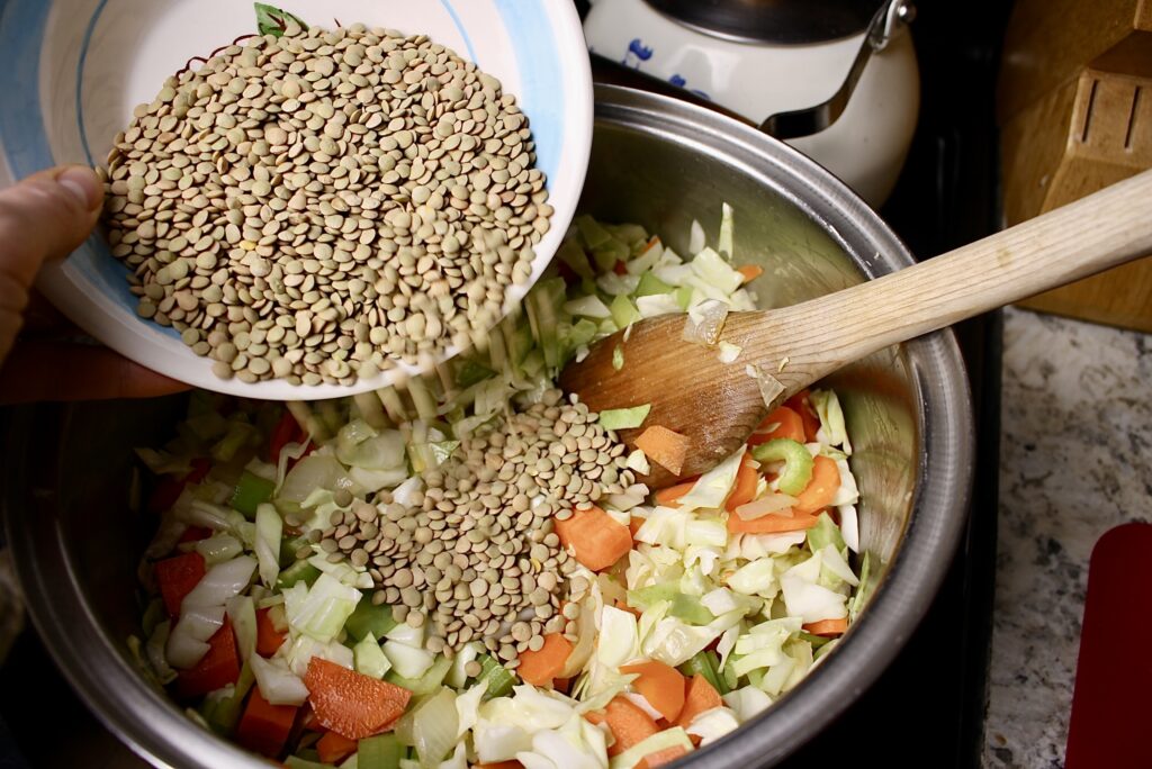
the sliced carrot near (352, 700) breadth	0.8 in.
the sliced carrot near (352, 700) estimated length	1.3 in.
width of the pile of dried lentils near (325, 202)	5.4 in.
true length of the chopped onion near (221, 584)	1.2 in.
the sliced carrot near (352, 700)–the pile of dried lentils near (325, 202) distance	6.2 in.
